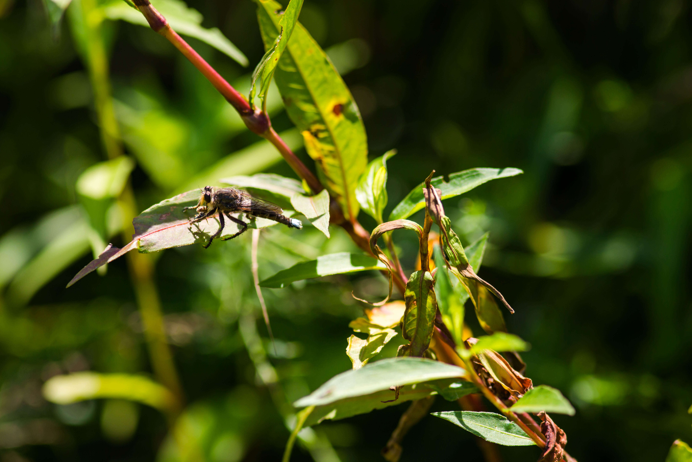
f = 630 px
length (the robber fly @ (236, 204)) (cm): 2.3
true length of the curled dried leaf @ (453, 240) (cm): 2.7
